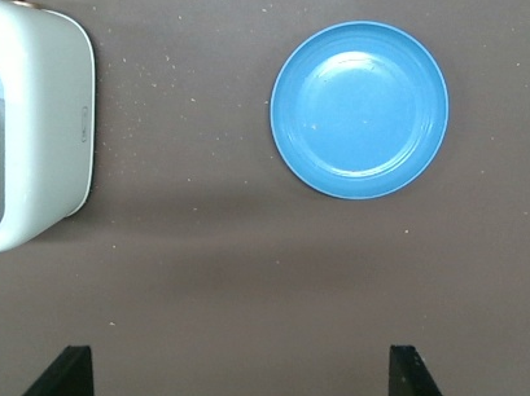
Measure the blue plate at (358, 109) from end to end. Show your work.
True size ≈ 20.0 cm
Edges: (295, 174), (423, 46)
Size in pixels = sqrt((423 - 295)^2 + (174 - 46)^2) = 181 px
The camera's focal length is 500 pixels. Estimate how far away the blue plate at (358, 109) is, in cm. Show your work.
Distance = focal length * true size / size in pixels = 500 * 20.0 / 181 = 55.2 cm
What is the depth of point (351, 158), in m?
0.581
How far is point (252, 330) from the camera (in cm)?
62.6
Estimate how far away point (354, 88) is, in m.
0.567
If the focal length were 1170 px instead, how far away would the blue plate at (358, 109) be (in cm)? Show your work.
Distance = focal length * true size / size in pixels = 1170 * 20.0 / 181 = 129.3 cm
